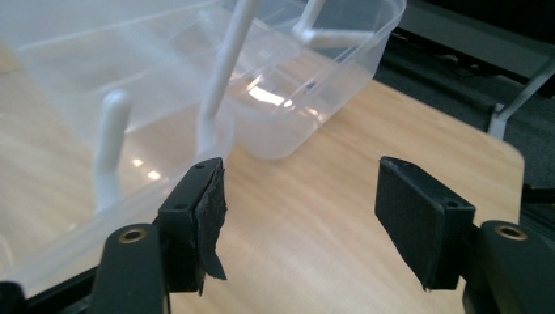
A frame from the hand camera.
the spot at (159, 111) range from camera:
0.317 m.
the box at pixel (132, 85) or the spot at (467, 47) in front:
The box at pixel (132, 85).
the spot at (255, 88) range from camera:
0.365 m.
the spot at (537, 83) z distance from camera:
1.244 m.
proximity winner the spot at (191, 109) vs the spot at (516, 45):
The spot at (191, 109).
